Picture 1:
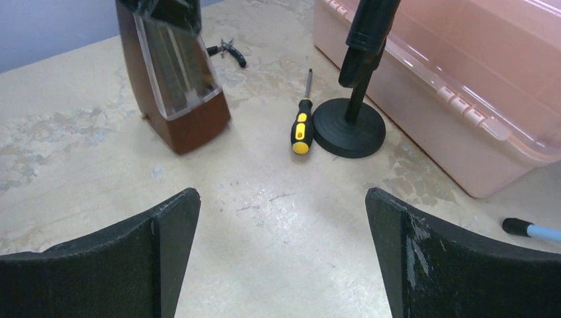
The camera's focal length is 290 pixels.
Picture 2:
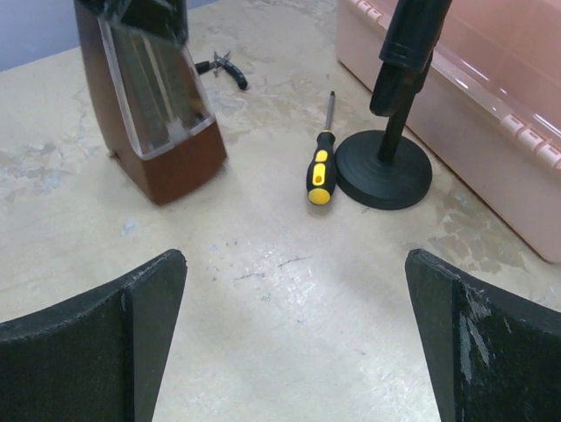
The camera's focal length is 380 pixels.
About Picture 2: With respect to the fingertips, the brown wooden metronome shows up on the left side of the frame.
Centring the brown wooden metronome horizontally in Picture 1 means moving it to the right.
